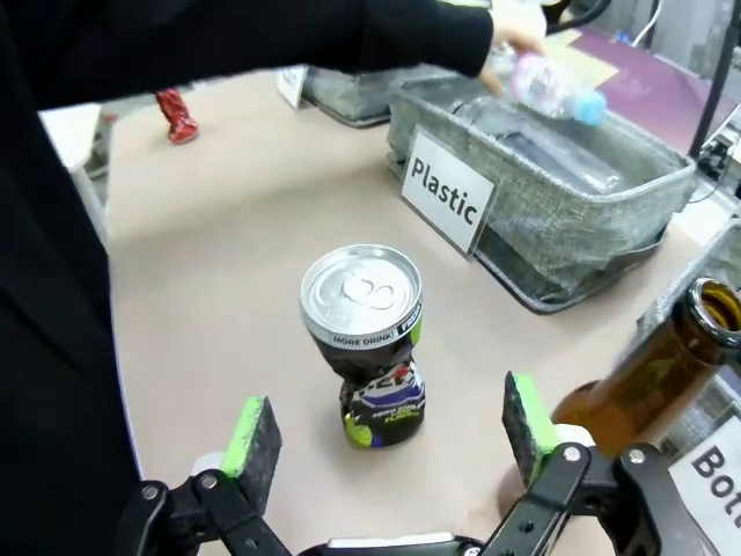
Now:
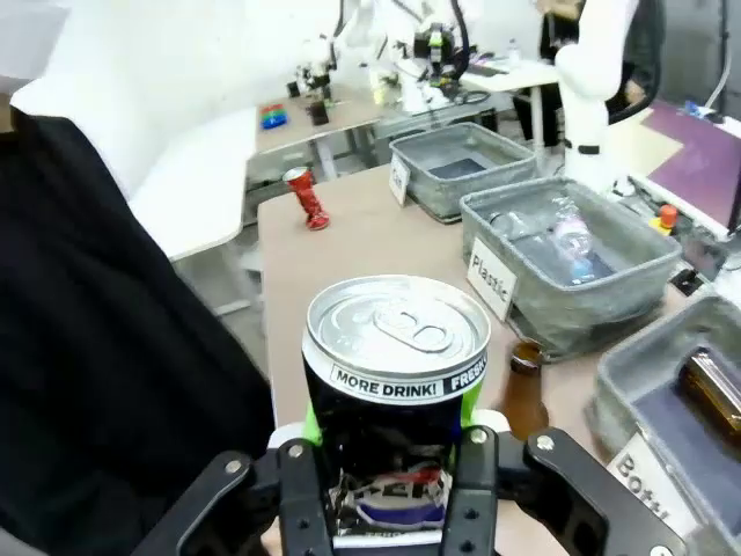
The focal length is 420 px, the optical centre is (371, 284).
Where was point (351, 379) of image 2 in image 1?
moved
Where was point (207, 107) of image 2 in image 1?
hidden
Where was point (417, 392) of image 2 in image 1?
moved
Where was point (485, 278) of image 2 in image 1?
[435, 192]
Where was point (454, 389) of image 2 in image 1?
moved
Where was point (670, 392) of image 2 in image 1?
hidden
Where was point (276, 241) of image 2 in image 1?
[130, 162]
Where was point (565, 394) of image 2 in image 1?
[578, 358]
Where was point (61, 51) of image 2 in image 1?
out of view
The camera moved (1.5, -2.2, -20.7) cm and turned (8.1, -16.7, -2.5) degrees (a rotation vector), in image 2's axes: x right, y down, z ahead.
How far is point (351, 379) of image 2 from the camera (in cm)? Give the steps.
Match in image 1: it moved, so can't triangulate
Depth ≈ 10.8 cm
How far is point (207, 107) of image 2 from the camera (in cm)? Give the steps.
Match in image 1: hidden, so can't triangulate
Depth ≈ 303.5 cm
